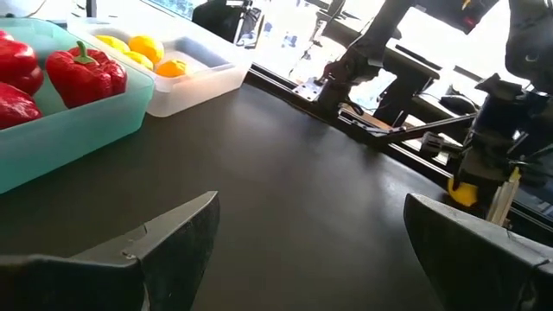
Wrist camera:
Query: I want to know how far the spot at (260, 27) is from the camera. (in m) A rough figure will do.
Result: 2.55 meters
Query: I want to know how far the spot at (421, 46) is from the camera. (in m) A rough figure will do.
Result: 1.02 meters
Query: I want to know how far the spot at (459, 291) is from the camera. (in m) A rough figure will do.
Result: 0.07 meters
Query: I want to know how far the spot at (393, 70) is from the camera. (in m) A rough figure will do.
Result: 0.85 meters
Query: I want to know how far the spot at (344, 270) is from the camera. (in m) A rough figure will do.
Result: 0.30 meters
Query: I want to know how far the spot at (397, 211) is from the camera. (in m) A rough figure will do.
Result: 0.43 meters
